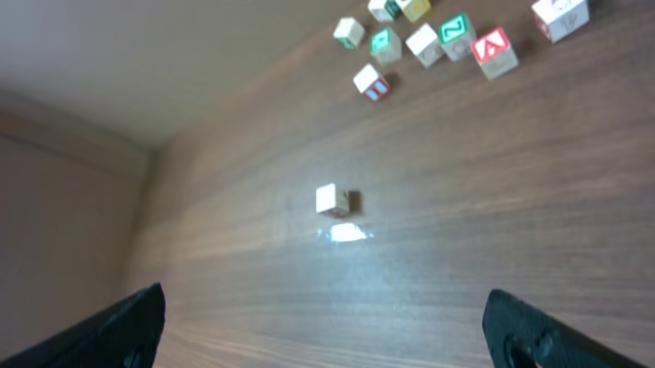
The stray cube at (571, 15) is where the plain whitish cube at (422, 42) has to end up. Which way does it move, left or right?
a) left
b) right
b
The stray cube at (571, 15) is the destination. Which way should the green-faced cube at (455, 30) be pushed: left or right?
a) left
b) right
b
